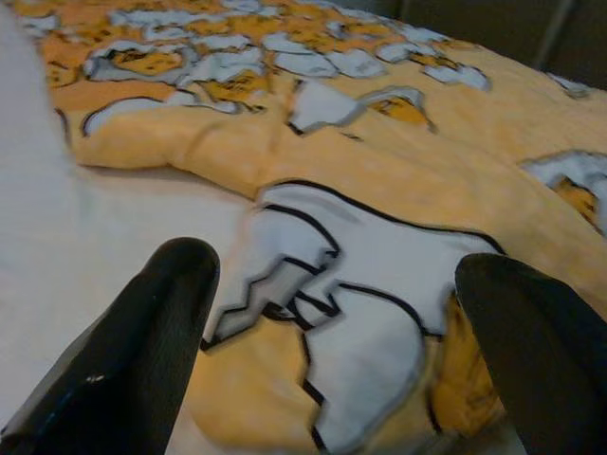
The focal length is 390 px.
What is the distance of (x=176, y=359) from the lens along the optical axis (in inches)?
2.93

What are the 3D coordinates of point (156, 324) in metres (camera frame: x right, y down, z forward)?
(-0.025, 0.016, 0.066)

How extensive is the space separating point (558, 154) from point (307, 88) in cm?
31.3

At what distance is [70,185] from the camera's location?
1.247 ft

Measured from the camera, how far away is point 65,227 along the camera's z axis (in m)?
0.33

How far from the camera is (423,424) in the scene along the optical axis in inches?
12.12

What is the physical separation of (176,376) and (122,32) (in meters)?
0.83

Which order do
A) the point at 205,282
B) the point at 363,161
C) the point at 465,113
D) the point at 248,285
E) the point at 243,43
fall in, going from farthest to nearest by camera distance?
the point at 243,43 → the point at 465,113 → the point at 363,161 → the point at 248,285 → the point at 205,282

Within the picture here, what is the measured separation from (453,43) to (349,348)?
0.76m

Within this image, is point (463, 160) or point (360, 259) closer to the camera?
point (360, 259)

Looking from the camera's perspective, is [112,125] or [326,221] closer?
[326,221]

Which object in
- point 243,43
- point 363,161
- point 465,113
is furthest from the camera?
point 243,43

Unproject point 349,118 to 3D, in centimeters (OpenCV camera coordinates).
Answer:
(4.4, -11.2, 39.5)

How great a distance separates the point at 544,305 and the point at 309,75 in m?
0.61

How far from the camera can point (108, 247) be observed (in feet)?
1.05

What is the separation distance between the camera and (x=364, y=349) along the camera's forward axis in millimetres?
266

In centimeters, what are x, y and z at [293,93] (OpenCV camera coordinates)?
(-1.4, -15.2, 43.2)

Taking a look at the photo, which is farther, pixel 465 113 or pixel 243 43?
pixel 243 43

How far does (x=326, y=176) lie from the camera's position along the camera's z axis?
337 mm

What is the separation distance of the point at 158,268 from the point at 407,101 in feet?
1.74

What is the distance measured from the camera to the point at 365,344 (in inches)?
10.54

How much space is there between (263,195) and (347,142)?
0.328ft

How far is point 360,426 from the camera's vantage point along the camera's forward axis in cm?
25.9
